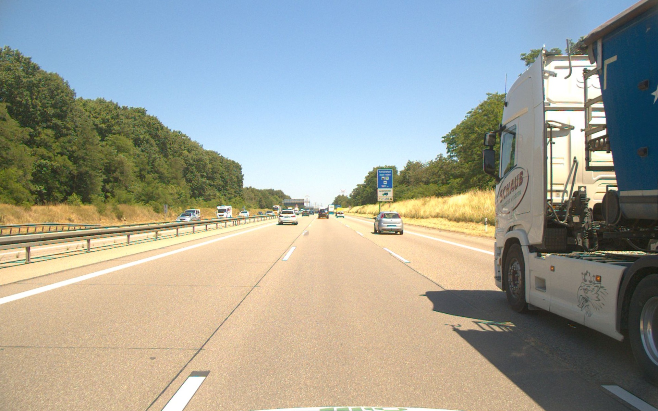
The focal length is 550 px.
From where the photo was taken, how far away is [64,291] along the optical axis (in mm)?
10147

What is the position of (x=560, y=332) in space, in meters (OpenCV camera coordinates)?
(2.89, 1.59, 7.08)

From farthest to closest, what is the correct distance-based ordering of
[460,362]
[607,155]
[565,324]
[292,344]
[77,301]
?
[77,301], [565,324], [607,155], [292,344], [460,362]

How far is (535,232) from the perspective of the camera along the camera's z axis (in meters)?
8.10

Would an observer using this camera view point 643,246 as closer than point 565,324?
Yes

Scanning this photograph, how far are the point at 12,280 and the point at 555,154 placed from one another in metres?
10.8

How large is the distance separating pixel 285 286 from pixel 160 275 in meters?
3.35

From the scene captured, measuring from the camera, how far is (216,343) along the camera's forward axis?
643 cm

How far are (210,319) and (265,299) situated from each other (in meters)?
1.76

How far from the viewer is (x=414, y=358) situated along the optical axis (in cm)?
583

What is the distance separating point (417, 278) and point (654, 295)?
7869mm

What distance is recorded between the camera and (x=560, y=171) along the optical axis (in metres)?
7.16

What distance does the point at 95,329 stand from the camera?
7.04 m

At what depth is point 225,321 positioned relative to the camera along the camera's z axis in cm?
762

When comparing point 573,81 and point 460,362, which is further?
point 573,81

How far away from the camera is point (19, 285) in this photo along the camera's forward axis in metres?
11.0

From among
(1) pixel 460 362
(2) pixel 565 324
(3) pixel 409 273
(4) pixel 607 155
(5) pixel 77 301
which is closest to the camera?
(1) pixel 460 362

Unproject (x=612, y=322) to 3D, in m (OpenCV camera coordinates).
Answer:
(2.91, 1.20, 5.77)

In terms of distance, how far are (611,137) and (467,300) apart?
12.3ft

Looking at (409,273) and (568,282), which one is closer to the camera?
(568,282)

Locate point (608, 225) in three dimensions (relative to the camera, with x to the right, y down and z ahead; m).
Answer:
(3.35, 0.28, 6.77)

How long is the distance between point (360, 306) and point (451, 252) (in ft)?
40.1

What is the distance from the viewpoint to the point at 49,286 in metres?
10.7
